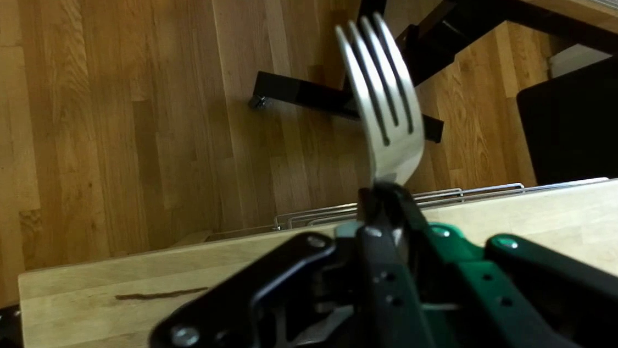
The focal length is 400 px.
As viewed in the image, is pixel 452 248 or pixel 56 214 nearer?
pixel 452 248

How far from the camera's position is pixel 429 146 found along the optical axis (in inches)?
55.63

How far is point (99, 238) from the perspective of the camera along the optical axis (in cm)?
121.2

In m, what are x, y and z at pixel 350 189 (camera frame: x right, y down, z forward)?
(0.140, 0.052, 1.351)

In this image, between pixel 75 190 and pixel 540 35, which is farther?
pixel 540 35

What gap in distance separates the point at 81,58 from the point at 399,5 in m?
1.058

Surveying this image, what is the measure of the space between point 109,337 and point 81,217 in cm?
98.0

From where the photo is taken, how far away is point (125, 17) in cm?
126.5

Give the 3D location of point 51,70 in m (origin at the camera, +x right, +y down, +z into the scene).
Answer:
(-0.779, -0.315, 1.218)

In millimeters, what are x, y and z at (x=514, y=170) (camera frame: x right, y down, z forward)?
(745, -14, 1462)

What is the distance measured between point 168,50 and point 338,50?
1.825 feet

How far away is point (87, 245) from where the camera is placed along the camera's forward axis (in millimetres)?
1205

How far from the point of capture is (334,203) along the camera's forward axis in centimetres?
134.0

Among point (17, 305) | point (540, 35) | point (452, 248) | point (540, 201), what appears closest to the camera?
point (452, 248)

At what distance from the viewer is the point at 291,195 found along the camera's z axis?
1.318 meters

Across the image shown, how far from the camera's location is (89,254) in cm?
120.4

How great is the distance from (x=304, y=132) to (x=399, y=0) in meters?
0.579

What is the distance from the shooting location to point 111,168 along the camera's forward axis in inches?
48.45

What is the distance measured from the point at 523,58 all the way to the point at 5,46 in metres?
1.735

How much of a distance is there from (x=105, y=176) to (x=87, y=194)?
0.074 metres

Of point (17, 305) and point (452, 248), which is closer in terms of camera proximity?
point (452, 248)

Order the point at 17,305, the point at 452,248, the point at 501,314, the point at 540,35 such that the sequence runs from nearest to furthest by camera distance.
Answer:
the point at 501,314 → the point at 452,248 → the point at 17,305 → the point at 540,35

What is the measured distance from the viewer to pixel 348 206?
1340 mm
